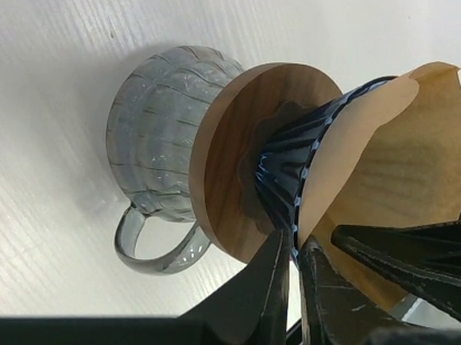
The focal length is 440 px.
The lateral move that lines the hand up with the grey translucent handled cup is 0.069 meters to the left.
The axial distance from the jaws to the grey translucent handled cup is 0.100 meters.
